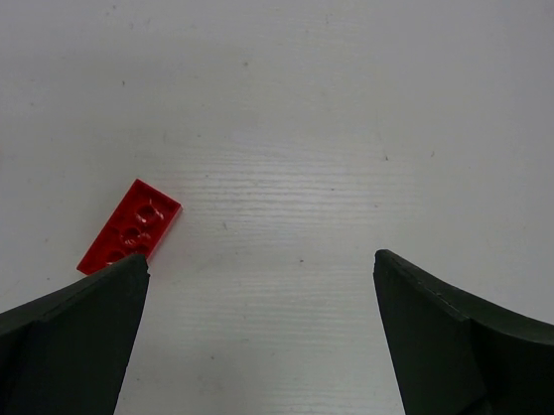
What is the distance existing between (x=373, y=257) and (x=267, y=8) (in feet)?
0.66

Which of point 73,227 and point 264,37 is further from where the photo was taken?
point 264,37

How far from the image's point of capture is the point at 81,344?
9.8 centimetres

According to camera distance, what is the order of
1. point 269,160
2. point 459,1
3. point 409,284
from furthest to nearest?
1. point 459,1
2. point 269,160
3. point 409,284

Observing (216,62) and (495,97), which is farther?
(495,97)

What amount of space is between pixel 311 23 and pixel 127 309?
256mm

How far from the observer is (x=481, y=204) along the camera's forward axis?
295 millimetres

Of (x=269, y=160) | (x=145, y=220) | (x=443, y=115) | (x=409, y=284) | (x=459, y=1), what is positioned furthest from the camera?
(x=459, y=1)

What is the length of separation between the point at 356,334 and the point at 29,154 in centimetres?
24.7

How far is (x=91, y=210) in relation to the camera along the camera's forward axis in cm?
25.2

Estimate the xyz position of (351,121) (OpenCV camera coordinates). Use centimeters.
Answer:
(5.5, -6.3, 29.0)

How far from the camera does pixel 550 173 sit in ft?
1.01

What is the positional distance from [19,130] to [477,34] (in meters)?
0.35

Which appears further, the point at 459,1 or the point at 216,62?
the point at 459,1

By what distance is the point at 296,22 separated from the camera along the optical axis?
0.30m

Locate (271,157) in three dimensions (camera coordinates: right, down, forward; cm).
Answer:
(-0.4, -3.5, 27.6)

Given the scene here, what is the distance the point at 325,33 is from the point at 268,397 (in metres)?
0.26

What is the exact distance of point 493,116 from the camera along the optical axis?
31.0 cm

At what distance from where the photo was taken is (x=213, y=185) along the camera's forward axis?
0.27m

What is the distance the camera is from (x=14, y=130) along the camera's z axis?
253 millimetres

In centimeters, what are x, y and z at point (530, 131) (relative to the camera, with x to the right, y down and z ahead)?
(20.3, -6.1, 31.3)

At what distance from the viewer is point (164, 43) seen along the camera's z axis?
0.28 metres

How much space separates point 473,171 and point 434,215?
49 millimetres
